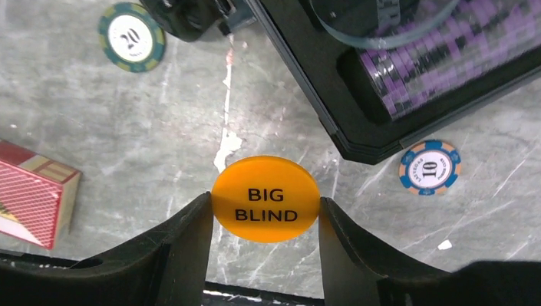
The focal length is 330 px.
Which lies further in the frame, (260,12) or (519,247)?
(519,247)

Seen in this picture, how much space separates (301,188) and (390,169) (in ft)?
0.357

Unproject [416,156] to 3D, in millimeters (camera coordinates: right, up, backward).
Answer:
(96, -2, -216)

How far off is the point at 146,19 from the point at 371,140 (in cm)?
14.6

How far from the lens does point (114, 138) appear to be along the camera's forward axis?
0.233m

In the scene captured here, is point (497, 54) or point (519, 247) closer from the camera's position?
point (497, 54)

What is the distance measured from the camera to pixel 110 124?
0.229 m

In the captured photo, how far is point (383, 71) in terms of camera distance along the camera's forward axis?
134 millimetres

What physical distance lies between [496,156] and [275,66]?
0.512ft

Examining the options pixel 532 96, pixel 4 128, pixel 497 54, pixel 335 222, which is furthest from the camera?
pixel 4 128

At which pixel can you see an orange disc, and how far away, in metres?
(265, 198), 0.143 metres

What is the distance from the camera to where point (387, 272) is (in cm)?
6.5

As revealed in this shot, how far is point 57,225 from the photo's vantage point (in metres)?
0.246

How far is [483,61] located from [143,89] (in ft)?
0.617

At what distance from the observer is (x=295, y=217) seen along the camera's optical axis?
0.485 feet

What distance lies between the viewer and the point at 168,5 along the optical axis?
0.566 ft

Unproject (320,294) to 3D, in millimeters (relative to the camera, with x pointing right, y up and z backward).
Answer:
(42, -119, -274)

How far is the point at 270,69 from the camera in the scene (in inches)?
8.06
